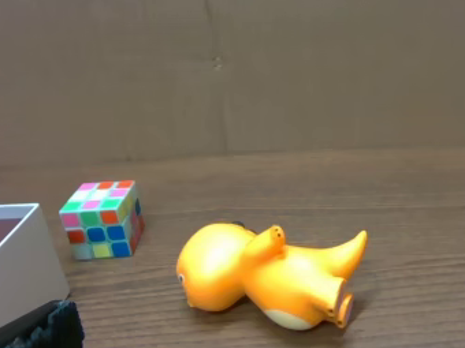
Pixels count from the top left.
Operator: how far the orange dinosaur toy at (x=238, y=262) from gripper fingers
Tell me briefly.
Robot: Around 0.240 metres, I'd say.
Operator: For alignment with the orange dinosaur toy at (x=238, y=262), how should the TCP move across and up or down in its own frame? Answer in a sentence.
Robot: It's 0.035 metres left and 0.132 metres down in the gripper's frame.
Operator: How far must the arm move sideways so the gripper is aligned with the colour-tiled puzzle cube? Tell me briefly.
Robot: From here, 0.171 metres left.
